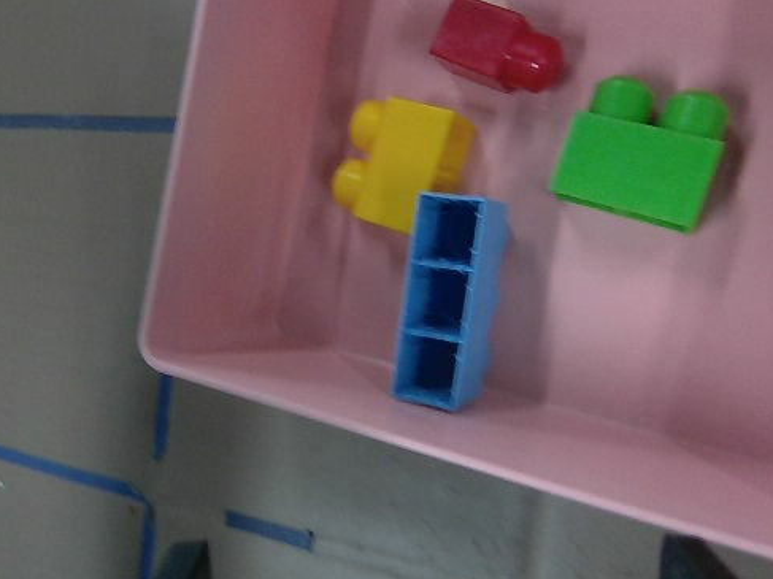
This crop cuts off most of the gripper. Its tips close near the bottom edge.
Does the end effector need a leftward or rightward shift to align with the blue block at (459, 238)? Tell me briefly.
Looks like right.
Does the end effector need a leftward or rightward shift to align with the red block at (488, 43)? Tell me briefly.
Looks like right.
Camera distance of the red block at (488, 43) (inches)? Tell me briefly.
Approximately 13.7 inches.
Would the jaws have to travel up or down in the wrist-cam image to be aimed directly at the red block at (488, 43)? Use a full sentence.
It has to go up to point at the red block at (488, 43).
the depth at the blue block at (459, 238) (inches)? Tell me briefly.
Maybe 14.0 inches.
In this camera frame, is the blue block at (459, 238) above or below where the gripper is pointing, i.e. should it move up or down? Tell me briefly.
It's up.
